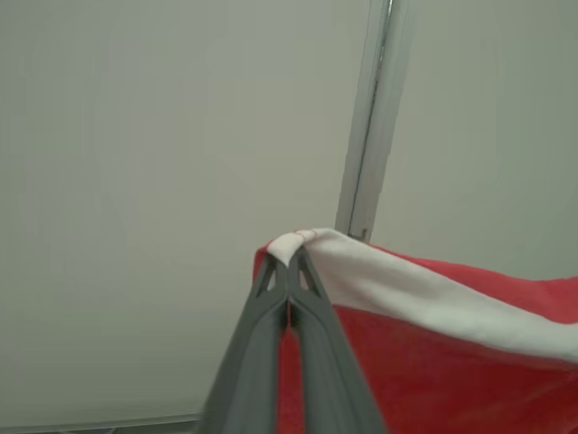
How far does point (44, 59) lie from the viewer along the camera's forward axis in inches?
14.45

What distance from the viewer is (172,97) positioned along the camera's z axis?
1.351 ft

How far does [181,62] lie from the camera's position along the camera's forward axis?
40.3 cm

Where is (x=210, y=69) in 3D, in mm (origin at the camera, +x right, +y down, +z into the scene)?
(-108, -202, 413)

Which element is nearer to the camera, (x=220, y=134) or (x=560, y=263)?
(x=220, y=134)

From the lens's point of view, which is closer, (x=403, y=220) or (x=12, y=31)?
(x=12, y=31)

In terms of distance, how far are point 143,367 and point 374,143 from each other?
55.6cm

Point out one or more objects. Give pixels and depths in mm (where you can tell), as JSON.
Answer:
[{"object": "red garment", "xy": [480, 374]}, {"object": "plain pale wall", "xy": [90, 181], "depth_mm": 416}]

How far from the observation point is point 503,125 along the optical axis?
519mm

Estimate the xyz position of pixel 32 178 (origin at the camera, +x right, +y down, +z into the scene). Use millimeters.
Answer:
(-350, -52, 398)

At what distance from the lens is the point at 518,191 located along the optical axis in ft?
1.851

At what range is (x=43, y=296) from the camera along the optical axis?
440 millimetres

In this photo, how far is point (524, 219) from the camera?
1.924ft

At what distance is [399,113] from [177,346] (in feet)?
1.794

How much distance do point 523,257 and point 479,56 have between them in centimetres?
42.7

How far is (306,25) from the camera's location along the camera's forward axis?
42.4cm

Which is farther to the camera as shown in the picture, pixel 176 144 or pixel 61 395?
pixel 61 395

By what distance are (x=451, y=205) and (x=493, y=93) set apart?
0.664 ft
